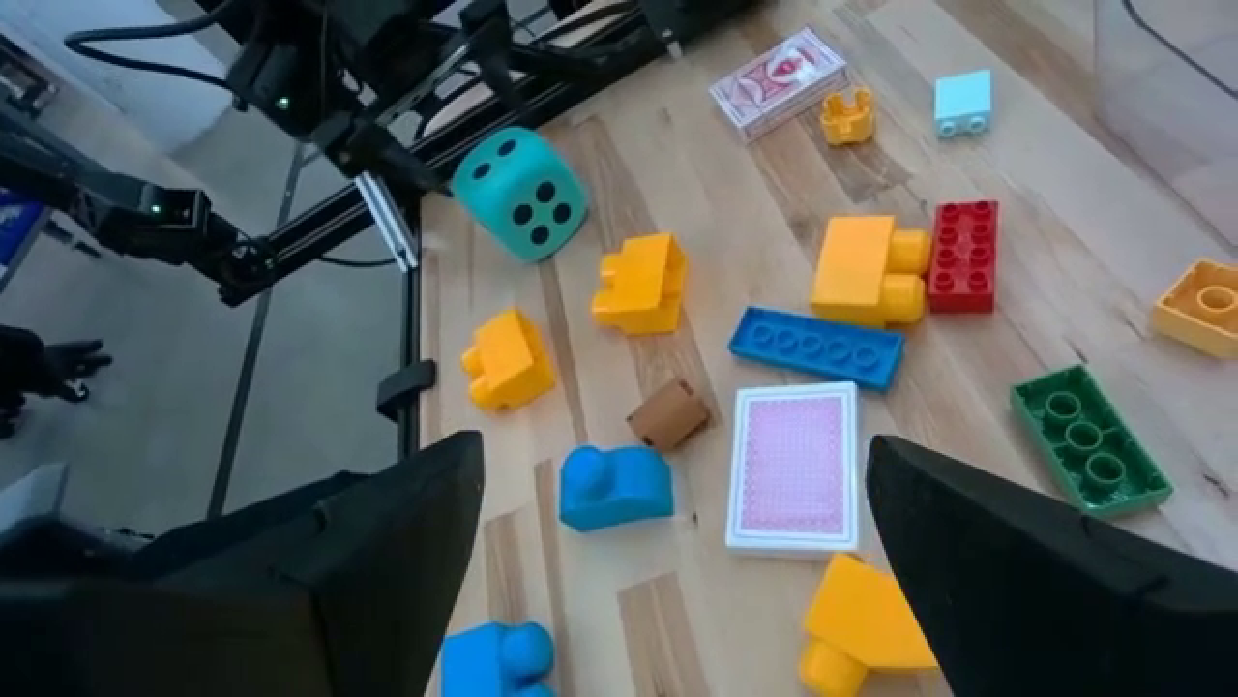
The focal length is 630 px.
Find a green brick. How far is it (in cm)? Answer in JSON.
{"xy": [1107, 473], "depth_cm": 27.1}
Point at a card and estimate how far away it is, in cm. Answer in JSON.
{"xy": [794, 510], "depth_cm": 31.9}
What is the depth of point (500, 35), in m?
0.49
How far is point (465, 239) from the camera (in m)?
0.61
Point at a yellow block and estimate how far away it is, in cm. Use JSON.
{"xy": [1196, 308], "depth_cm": 28.4}
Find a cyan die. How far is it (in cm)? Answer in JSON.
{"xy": [517, 186], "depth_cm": 48.7}
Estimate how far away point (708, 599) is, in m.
0.33
